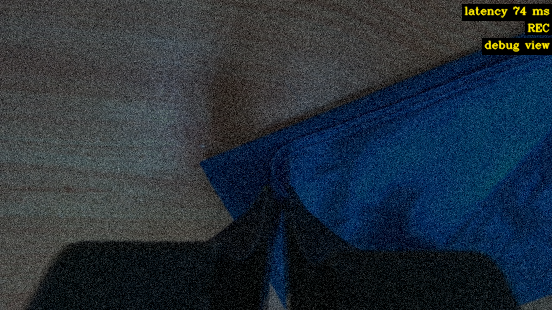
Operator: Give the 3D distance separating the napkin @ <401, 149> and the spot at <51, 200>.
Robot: 18.7cm
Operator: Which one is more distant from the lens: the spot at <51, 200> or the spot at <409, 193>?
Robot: the spot at <409, 193>
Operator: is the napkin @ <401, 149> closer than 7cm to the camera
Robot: no
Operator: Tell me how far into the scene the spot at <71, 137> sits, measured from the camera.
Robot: 13.0cm
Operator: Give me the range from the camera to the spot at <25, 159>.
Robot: 13.0cm
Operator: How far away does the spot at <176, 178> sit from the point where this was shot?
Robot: 14.7cm
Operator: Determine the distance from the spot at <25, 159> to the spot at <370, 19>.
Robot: 17.5cm
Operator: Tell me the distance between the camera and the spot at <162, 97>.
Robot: 12.9cm
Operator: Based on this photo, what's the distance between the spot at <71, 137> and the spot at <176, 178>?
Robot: 5.0cm
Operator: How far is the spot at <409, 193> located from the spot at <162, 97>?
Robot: 15.0cm
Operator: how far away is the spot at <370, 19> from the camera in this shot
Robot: 13.0cm
